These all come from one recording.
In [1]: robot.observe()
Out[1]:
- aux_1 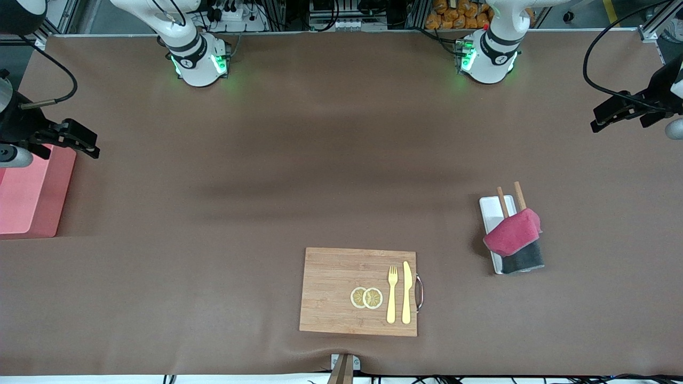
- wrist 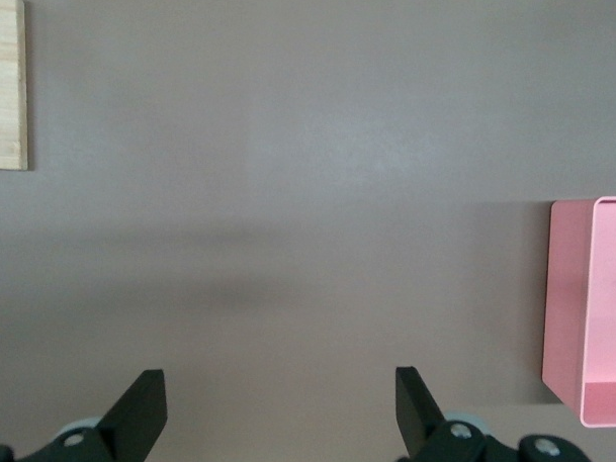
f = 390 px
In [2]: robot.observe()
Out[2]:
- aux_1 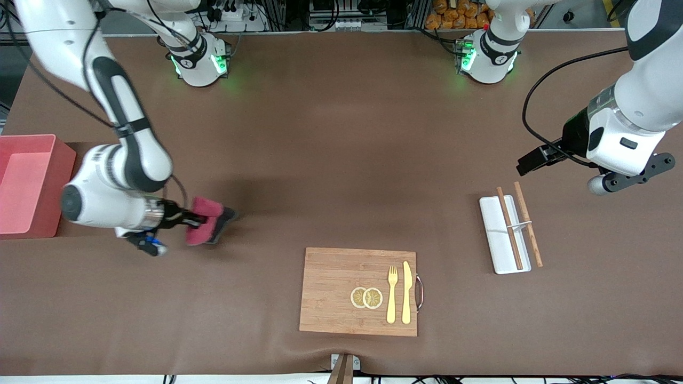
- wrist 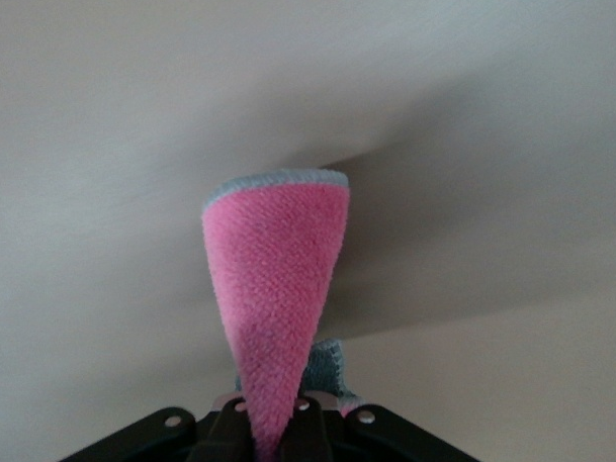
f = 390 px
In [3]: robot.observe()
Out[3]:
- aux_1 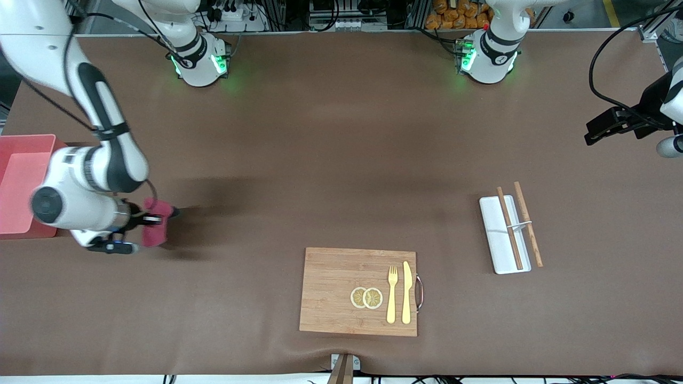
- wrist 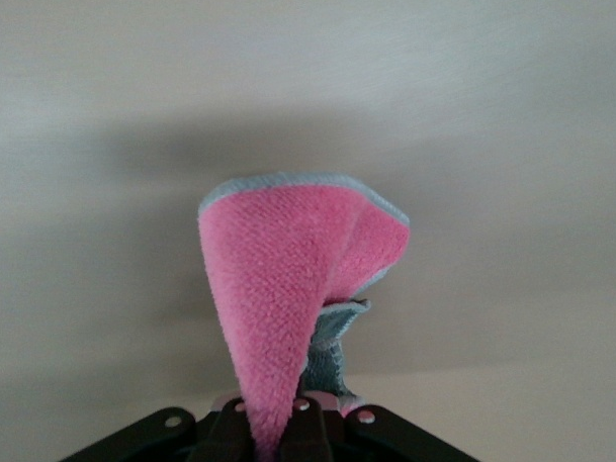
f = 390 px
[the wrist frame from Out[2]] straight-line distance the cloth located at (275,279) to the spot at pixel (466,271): 14 cm.
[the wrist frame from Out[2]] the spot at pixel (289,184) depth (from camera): 15 cm.
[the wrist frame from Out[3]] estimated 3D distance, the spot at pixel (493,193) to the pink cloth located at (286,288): 15 cm.
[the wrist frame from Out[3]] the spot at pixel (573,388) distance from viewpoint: 25 cm.
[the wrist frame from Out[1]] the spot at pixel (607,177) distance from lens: 60 cm.
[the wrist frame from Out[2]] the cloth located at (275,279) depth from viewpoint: 13 cm.
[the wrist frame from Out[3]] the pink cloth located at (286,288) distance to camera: 13 cm.
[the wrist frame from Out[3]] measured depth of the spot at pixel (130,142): 21 cm.
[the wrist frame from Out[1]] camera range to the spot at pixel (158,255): 60 cm.
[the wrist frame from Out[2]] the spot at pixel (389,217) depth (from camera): 22 cm.
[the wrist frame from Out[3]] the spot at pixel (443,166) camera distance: 21 cm.
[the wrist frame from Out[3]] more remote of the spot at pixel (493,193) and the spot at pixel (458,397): The spot at pixel (458,397).
